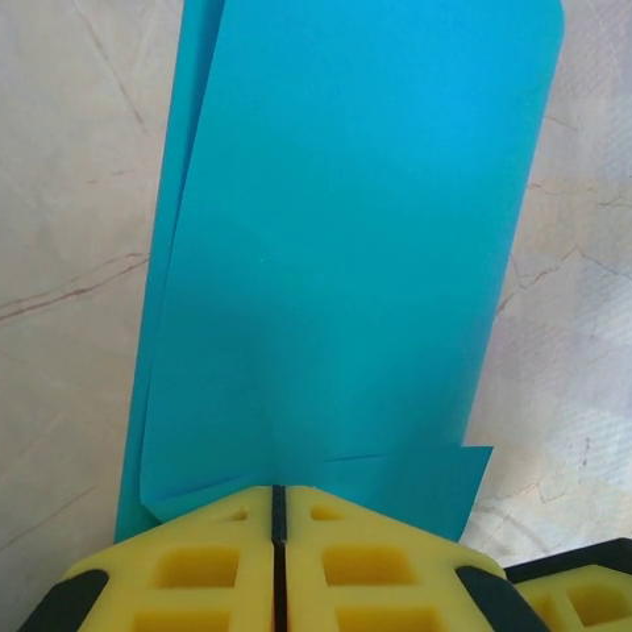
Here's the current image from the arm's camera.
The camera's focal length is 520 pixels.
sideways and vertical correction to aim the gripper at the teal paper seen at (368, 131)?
right: 15 millimeters, up: 62 millimeters

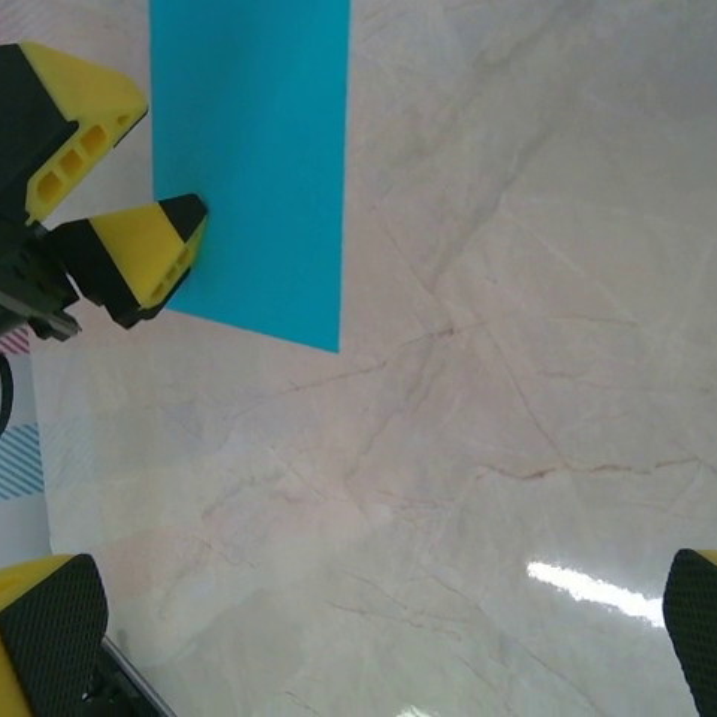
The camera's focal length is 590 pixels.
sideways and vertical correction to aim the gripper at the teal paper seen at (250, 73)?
left: 61 millimeters, up: 72 millimeters

